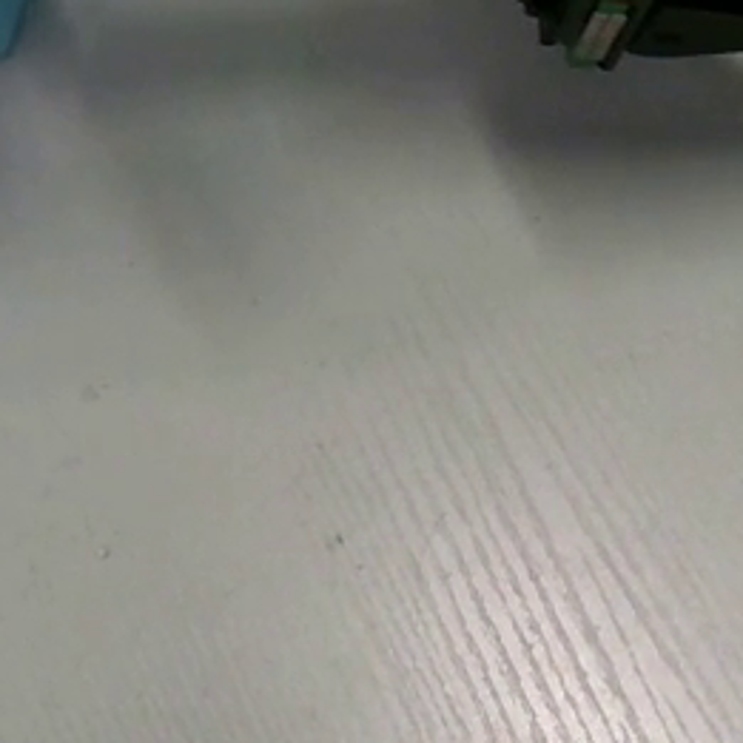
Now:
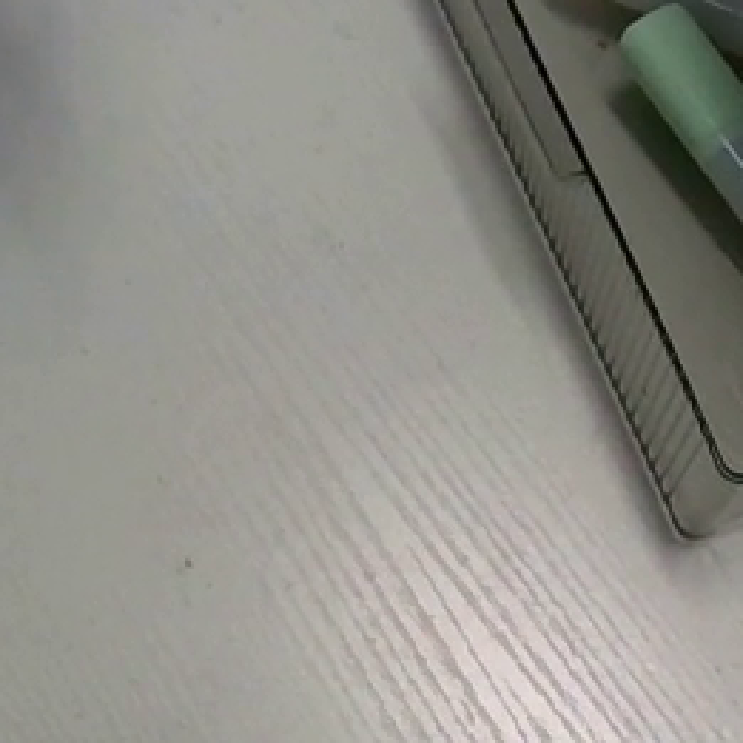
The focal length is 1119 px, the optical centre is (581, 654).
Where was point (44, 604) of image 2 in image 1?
[181, 565]
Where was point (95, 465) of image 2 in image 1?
[252, 422]
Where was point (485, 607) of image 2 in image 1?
[656, 624]
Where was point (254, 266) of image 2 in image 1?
[444, 229]
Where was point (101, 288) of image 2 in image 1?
[279, 236]
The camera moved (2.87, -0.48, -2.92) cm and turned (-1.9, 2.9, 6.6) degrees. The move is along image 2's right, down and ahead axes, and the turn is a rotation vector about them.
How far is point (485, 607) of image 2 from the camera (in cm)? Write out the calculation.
Same point in image 1: (656, 624)
Lens distortion: small
Corrected for the turn = (656, 624) rotated by (1.9, -2.9, -6.6) degrees = (593, 582)
Parallax in x = 593 - 485 = 108 px
Pixels from centre = 593 - 581 = 12 px
Depth = (focal length * move right - pixels from centre * move ahead) / parallax = (1119 * 2.87 - 12 * (-2.92)) / 108 = (3211.53 - (-35.04)) / 108 = 3246.57 / 108 = 30.1 cm
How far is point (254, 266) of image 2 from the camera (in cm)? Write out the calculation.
Same point in image 1: (444, 229)
Lens distortion: small
Corrected for the turn = (444, 229) rotated by (1.9, -2.9, -6.6) degrees = (333, 205)
Parallax in x = 333 - 254 = 79 px
Pixels from centre = 333 - 581 = -248 px
Depth = (focal length * move right - pixels from centre * move ahead) / parallax = (1119 * 2.87 - (-248) * (-2.92)) / 79 = (3211.53 - 724.16) / 79 = 2487.37 / 79 = 31.5 cm
